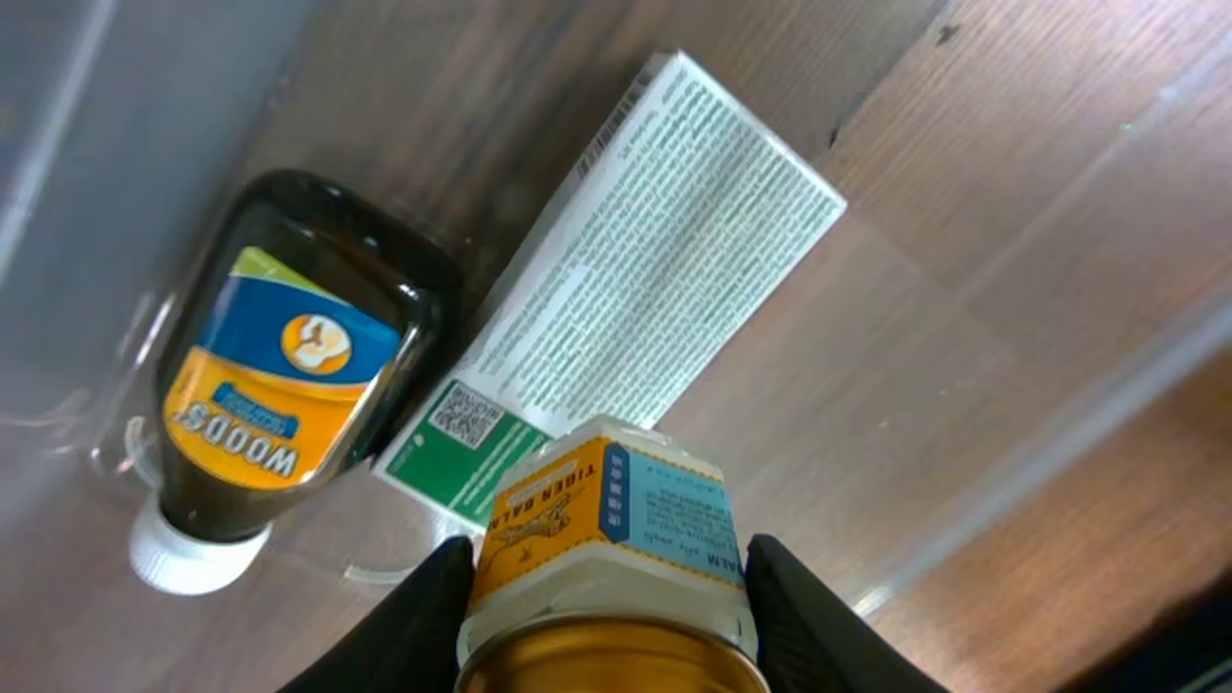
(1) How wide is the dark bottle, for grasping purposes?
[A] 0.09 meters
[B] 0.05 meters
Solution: B
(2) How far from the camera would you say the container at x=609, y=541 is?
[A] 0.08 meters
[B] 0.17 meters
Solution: A
